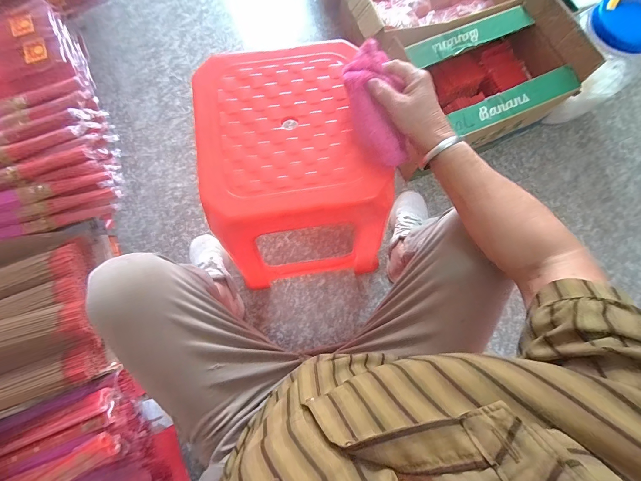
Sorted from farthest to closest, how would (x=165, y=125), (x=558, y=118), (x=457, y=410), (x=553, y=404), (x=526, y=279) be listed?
(x=165, y=125) > (x=558, y=118) > (x=526, y=279) > (x=457, y=410) > (x=553, y=404)

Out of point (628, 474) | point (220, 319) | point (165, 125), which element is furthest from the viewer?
point (165, 125)

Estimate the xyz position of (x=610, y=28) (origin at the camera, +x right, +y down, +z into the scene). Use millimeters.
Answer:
(667, -487, 707)

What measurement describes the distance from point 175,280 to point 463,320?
0.405 m

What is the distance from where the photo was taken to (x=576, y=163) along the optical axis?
0.925 metres

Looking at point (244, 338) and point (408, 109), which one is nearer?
point (408, 109)

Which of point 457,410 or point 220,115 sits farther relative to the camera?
point 220,115

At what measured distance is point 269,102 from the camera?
1.582 feet

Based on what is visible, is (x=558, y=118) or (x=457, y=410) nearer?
(x=457, y=410)

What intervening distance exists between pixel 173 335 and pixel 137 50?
3.820 ft

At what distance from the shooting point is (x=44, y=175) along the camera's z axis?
65.2 cm

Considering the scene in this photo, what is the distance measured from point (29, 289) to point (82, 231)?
0.163 m

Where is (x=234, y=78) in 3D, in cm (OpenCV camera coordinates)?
(-13.8, -25.7, 49.0)

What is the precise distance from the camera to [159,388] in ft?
1.317

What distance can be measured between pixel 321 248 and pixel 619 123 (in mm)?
979

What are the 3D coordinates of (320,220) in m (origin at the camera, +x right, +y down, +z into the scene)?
(0.000, -0.031, 0.477)

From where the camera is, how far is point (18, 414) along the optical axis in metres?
0.624

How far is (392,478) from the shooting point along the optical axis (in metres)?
0.191

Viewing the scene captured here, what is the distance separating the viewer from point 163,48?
110.4 cm

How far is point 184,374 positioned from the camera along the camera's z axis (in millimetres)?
410

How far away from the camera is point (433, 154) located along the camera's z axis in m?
0.399

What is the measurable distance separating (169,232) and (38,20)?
61.0 cm

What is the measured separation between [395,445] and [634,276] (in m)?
1.072
